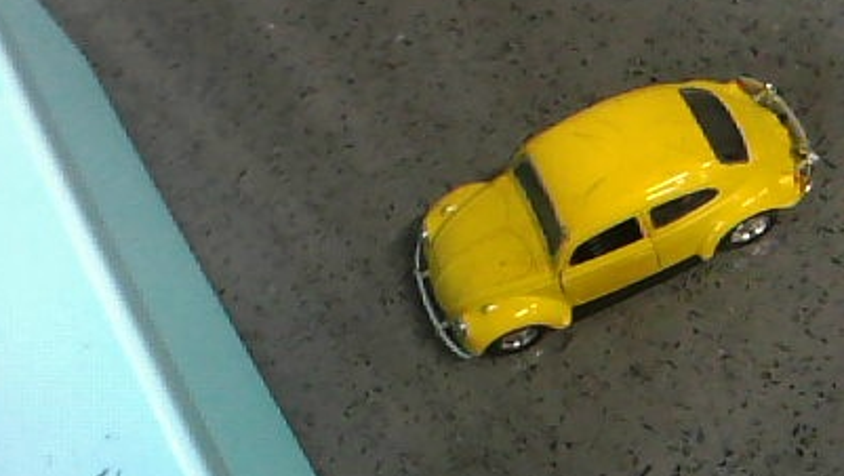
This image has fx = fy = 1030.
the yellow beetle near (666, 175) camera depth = 256 millimetres
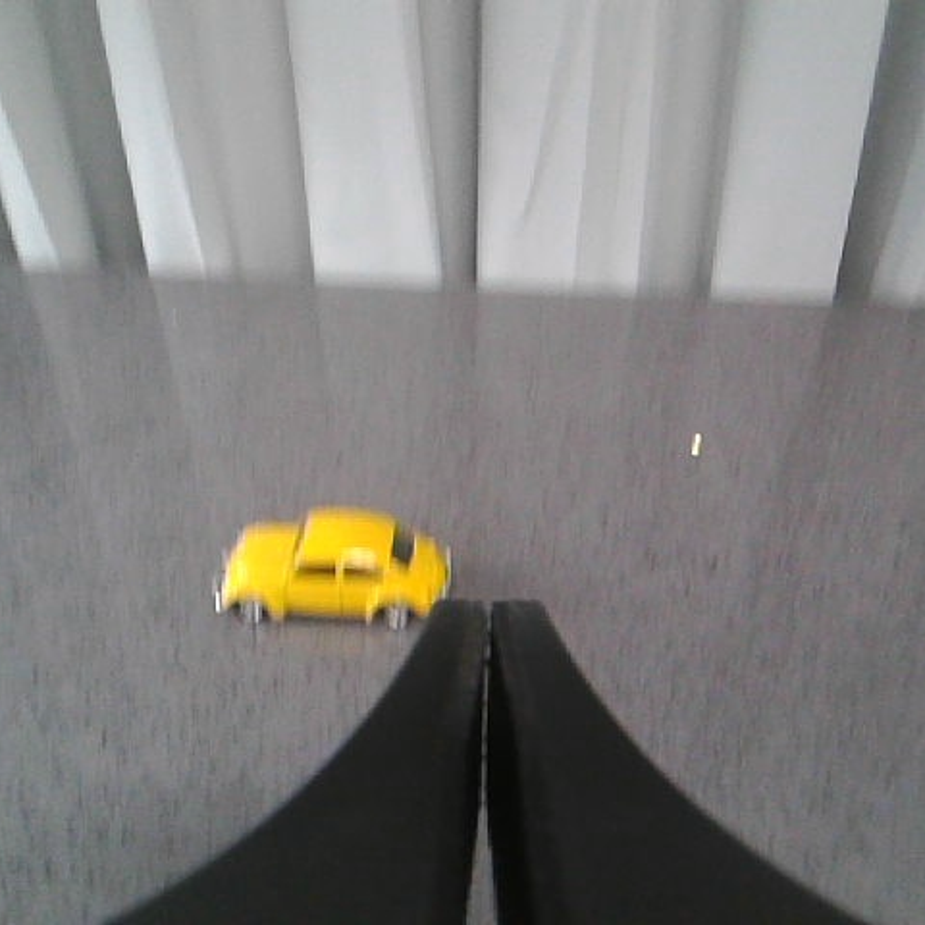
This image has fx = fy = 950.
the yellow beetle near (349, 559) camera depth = 439 millimetres
